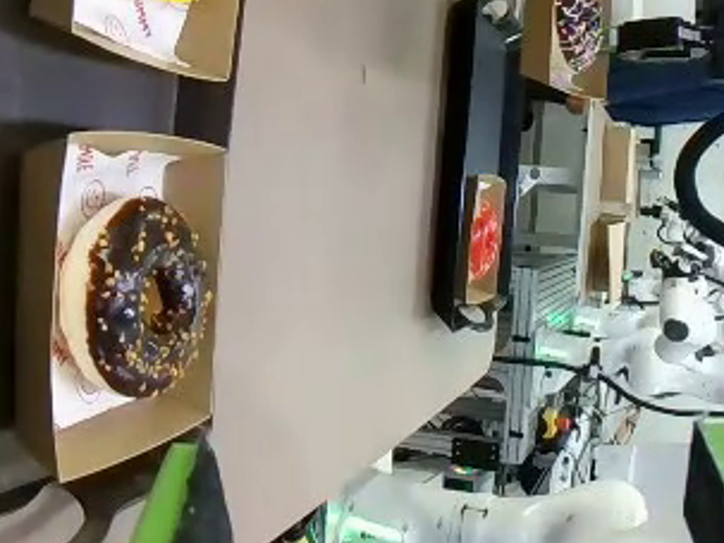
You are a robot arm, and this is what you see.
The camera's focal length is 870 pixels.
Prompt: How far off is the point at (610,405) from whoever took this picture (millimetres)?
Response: 3076 millimetres.

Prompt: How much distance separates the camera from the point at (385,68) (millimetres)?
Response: 767 millimetres.

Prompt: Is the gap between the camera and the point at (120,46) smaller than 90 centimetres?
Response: Yes.

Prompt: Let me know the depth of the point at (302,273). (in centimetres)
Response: 64.6 centimetres.

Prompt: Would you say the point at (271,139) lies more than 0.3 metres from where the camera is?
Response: Yes.

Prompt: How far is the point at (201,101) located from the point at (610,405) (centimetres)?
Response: 286.1 centimetres.

